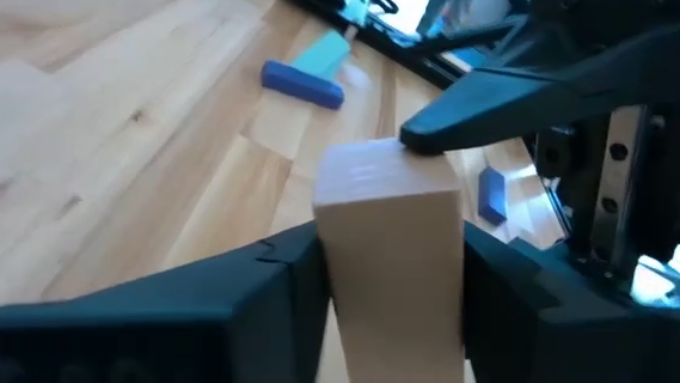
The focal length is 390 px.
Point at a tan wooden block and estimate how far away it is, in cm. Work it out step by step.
Position in the image: (387, 190)
Endpoints: (328, 264), (461, 259)
Size in the image = sqrt((461 - 328)^2 + (264 - 259)^2) = 133 px
Real size: about 2.9 cm
Depth = focal length * real size / size in the image = 390 * 2.9 / 133 = 8.5 cm
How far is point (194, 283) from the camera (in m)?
0.061
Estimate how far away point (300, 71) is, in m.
0.353
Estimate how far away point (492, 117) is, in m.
0.095
